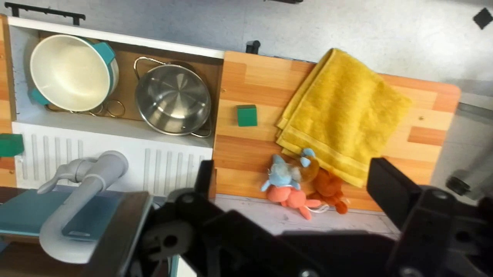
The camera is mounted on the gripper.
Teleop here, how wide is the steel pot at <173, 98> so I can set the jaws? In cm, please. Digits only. 12.7
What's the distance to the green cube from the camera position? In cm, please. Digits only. 45.2
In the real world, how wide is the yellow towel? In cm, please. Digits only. 17.3
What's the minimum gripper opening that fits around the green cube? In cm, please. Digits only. 3.3
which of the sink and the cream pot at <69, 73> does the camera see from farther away cream pot
